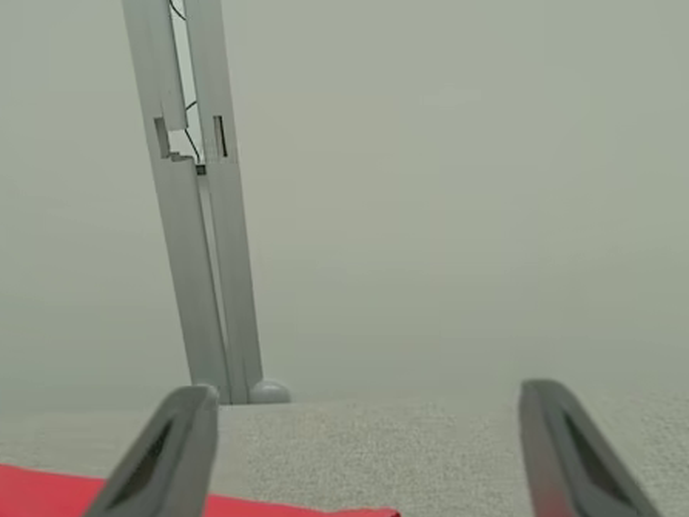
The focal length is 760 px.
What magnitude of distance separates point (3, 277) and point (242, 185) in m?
0.254

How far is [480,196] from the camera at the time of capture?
690 millimetres

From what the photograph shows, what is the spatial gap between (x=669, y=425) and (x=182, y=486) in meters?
0.374

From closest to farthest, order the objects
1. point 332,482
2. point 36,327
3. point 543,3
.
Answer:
point 332,482
point 543,3
point 36,327

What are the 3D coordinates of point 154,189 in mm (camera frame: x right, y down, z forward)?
(-172, -62, 703)

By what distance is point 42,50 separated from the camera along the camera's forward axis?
672 mm

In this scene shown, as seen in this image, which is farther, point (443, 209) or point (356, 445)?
point (443, 209)

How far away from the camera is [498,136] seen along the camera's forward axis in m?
0.674

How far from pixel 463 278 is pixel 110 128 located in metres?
0.346

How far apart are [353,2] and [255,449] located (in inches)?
15.93

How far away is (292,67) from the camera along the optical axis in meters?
0.667

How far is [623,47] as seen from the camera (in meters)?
0.648

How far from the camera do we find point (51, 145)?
2.281 ft

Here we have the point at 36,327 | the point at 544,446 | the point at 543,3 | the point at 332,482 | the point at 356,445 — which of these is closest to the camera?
the point at 544,446

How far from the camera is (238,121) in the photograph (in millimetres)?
683

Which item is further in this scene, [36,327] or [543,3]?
[36,327]

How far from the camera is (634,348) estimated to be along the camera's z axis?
28.51 inches

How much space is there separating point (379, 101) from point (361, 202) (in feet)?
0.294

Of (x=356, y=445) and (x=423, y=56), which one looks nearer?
(x=356, y=445)

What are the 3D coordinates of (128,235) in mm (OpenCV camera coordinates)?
(-201, -20, 717)

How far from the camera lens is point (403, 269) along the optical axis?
0.714 metres

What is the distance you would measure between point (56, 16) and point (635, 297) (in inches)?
22.43

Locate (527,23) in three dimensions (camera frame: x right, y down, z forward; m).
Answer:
(0.151, -0.190, 0.647)
